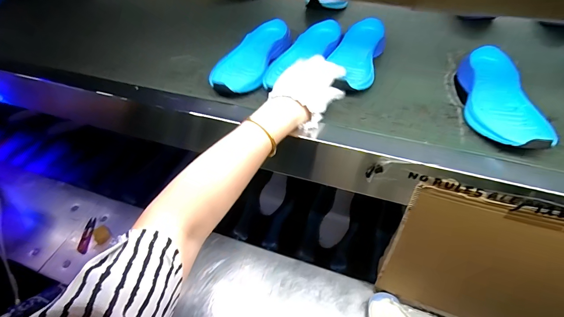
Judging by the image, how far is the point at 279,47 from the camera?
1.894 feet

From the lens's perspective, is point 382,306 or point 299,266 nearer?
point 382,306

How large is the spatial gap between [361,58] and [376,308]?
1.705ft

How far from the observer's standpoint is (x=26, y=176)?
1027mm

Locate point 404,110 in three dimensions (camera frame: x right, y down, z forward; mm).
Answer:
(192, -76, 466)

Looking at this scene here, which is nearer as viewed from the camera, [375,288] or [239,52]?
[239,52]

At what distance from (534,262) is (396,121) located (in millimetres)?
520

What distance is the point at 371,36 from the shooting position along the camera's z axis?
22.22 inches

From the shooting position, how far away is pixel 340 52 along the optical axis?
549mm

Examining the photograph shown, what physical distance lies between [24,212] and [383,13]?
1.096 meters

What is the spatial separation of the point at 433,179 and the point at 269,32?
0.405 metres

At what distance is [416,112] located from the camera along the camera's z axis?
18.17 inches

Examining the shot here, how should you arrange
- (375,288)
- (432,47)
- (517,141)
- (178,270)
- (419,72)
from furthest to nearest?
(375,288) → (432,47) → (419,72) → (517,141) → (178,270)

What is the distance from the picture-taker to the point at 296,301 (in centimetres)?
68.1

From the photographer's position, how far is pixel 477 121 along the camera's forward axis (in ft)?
1.394

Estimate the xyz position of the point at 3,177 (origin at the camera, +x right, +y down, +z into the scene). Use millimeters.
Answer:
(-942, 64, 1007)

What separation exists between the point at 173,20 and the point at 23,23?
0.463 metres

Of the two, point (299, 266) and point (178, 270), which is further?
point (299, 266)

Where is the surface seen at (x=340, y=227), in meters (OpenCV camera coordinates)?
(0.164, 0.192, 0.828)

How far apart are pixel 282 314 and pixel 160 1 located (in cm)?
105.4

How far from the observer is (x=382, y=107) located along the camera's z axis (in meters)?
0.471

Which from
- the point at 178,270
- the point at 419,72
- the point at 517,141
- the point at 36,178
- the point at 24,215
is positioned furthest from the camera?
the point at 36,178

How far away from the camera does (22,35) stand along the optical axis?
993 millimetres
